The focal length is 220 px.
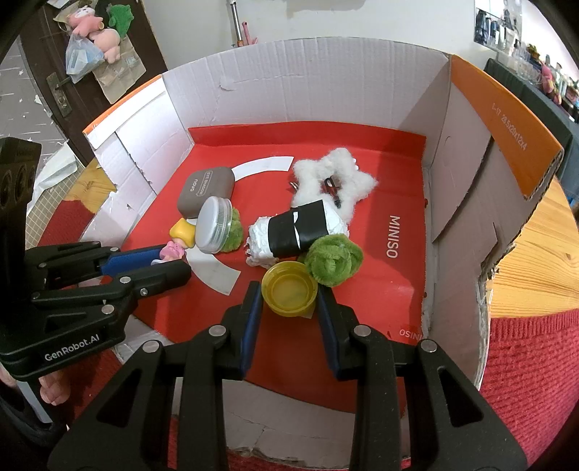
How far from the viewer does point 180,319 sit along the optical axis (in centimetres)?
13.1

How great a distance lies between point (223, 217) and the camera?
0.14 metres

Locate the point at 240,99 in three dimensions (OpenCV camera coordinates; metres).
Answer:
(-0.046, -0.129, 0.188)

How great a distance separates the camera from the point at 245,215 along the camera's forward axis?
176 mm

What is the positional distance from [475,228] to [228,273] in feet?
0.50

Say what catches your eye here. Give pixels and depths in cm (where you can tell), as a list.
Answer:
- red knitted cloth [532, 380]
- white fluffy star [333, 177]: 16.4 cm
- yellow cap [289, 287]: 12.2 cm
- green fuzzy ball [333, 259]: 10.9 cm
- black band [301, 231]

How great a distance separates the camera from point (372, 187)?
151mm

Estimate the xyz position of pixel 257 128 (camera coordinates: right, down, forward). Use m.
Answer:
(-0.030, -0.103, 0.207)

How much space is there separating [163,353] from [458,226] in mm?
157

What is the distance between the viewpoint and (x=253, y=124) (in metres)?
0.21

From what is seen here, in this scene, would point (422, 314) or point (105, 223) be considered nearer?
point (422, 314)

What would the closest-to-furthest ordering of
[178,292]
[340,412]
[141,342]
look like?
[340,412] → [141,342] → [178,292]

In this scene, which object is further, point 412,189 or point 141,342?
point 412,189

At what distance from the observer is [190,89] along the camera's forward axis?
186 millimetres

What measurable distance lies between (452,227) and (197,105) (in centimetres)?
25.9

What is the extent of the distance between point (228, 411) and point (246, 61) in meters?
0.26

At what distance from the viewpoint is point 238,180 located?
0.20 metres

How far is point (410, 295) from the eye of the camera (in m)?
0.12
